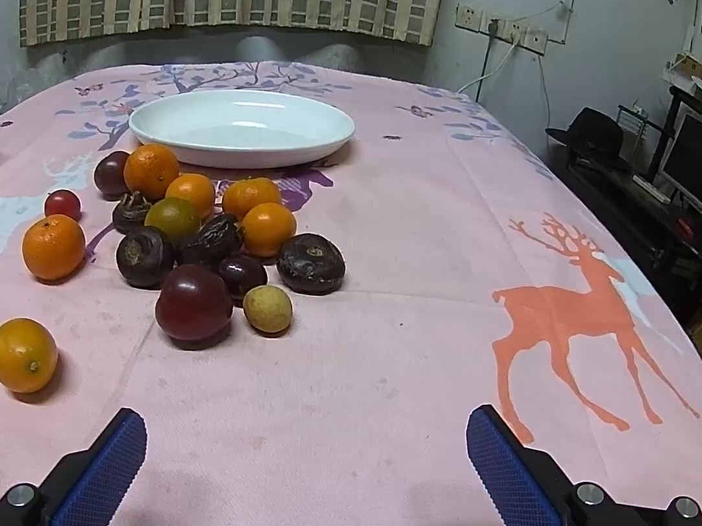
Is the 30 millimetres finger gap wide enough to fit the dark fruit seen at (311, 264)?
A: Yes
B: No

B: No

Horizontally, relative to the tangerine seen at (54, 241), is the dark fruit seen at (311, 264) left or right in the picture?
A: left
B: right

B: right

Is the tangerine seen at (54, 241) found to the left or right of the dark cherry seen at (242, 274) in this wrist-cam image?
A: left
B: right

A: left

